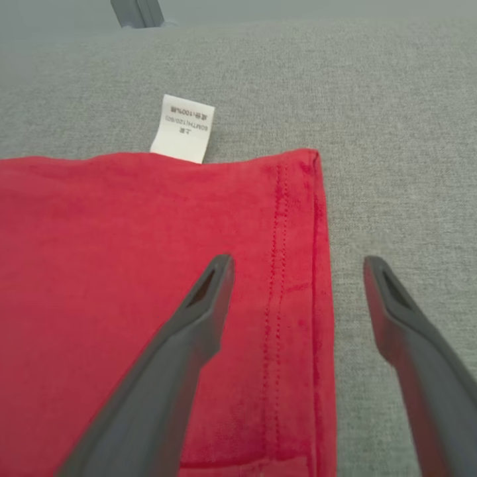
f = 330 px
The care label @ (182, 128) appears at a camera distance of 167mm.
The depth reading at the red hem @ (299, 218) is 148mm.
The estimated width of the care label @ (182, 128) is 26mm.
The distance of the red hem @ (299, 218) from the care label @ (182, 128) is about 78mm.
